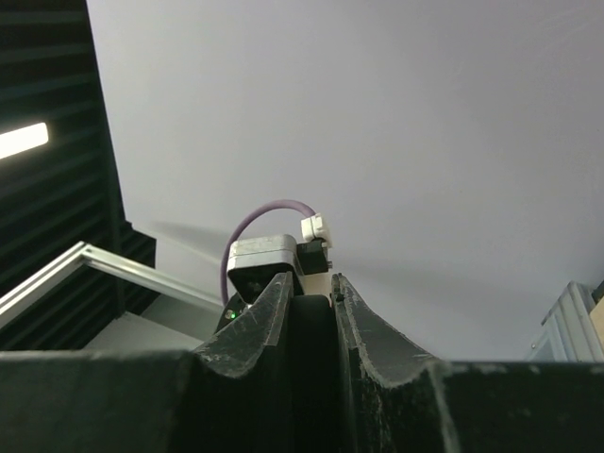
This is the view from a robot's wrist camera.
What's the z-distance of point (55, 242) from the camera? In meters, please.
2.50 m
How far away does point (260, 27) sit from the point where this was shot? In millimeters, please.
616 mm
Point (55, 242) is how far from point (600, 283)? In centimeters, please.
271 cm
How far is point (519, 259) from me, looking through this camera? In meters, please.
0.65 m
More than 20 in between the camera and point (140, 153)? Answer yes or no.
yes
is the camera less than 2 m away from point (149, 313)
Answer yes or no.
no
